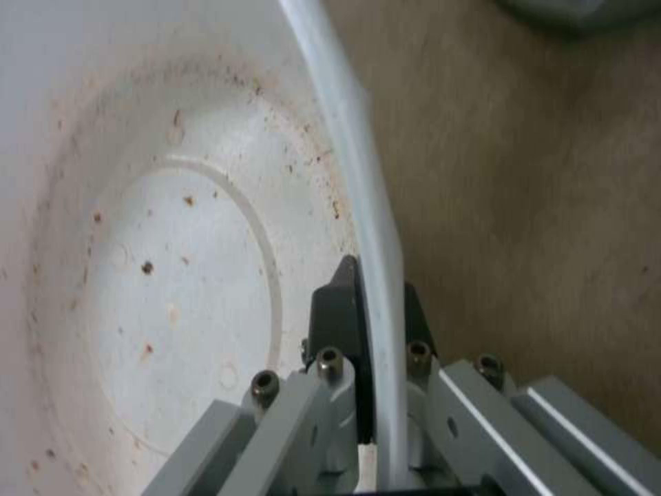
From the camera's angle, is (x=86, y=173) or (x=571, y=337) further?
(x=571, y=337)

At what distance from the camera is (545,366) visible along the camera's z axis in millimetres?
765

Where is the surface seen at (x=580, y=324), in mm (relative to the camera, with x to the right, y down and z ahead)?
(544, 121, 734)

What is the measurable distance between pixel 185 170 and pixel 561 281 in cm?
82.2

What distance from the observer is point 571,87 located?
2.385 feet

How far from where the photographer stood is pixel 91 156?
0.18 m

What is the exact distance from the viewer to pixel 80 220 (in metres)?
0.18

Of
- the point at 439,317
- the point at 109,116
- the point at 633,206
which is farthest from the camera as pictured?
the point at 439,317

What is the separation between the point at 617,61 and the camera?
2.237 ft

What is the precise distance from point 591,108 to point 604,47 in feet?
0.30

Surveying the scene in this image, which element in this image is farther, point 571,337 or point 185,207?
point 571,337

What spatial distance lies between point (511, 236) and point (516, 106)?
23.1cm

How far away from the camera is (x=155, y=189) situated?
0.608ft

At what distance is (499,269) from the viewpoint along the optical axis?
2.702ft

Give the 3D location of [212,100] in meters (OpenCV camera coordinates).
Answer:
(-0.062, -0.058, 0.173)

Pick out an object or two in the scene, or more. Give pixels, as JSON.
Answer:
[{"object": "thin container wall", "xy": [374, 227]}]

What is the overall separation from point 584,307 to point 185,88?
850 millimetres

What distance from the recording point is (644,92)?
658 mm
